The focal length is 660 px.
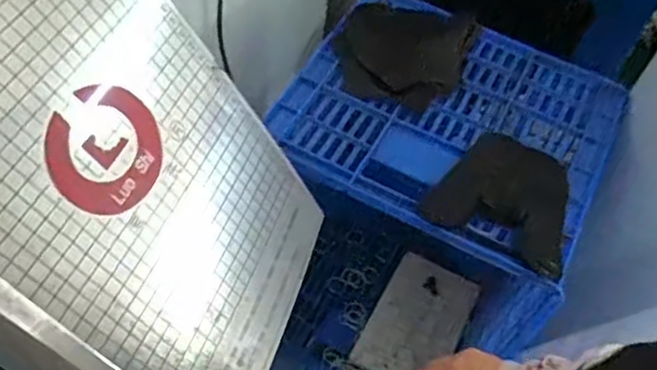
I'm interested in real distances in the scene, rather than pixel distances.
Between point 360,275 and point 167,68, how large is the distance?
3.405 feet

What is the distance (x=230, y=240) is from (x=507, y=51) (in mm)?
706

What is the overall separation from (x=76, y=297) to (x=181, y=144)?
12.4 centimetres

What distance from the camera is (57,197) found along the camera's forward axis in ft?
1.183

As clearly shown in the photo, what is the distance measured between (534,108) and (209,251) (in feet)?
2.161

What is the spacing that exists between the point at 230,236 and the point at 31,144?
0.495 ft

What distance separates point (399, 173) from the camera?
2.858ft

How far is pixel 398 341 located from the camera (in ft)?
4.451

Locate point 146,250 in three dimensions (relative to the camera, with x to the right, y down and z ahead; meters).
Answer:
(-0.113, 0.041, 0.399)

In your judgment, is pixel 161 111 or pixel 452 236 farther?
pixel 452 236

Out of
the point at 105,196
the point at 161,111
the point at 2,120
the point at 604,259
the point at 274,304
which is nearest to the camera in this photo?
the point at 2,120

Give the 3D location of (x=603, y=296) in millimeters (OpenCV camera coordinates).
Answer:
(433, 178, 1046)

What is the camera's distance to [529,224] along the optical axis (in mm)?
848

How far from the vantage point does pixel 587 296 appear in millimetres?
1054

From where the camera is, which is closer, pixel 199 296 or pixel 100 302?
pixel 100 302

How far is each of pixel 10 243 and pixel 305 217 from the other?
24.7cm

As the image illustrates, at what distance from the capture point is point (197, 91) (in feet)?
1.480

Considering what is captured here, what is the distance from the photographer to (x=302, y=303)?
4.460ft

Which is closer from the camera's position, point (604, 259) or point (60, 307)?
point (60, 307)

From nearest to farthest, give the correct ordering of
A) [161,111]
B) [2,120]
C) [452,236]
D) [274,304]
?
[2,120], [161,111], [274,304], [452,236]

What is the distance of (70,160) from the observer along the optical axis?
0.369 metres

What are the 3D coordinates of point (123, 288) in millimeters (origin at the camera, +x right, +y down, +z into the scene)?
(-122, 62, 382)

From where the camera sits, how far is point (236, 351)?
0.439m
